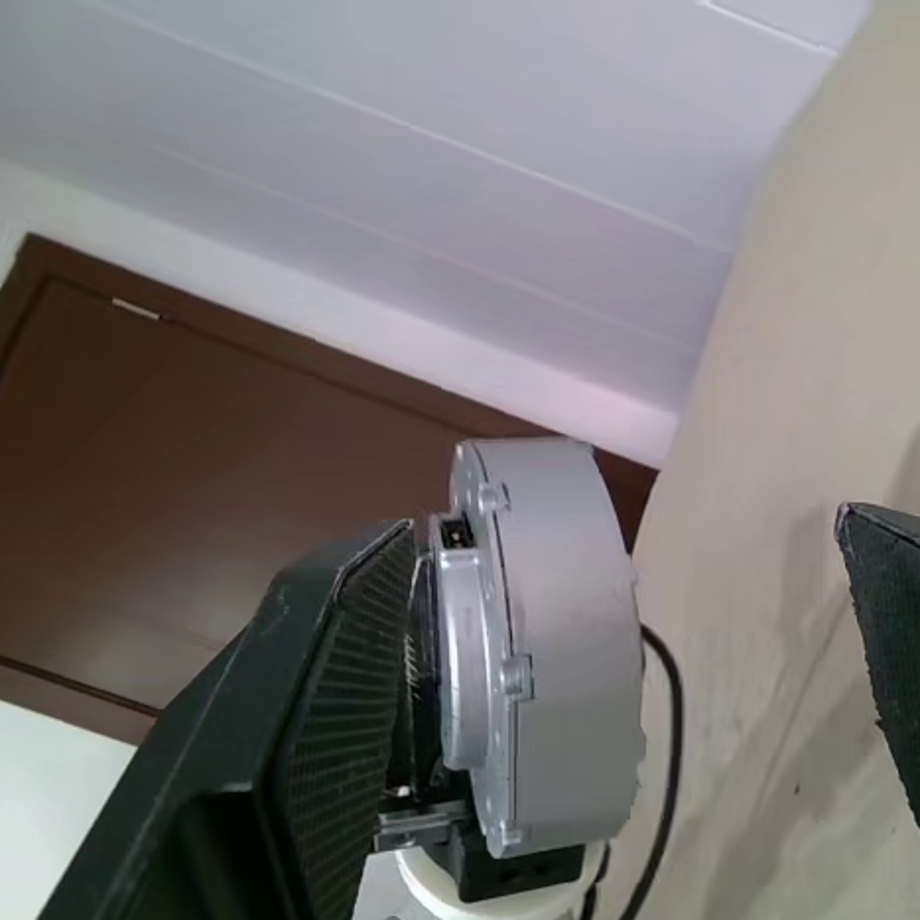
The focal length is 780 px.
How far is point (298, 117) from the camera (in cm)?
91.1
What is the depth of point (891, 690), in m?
0.091
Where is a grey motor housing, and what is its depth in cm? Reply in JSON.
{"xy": [538, 631], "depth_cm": 12.5}
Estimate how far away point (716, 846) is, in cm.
31.1
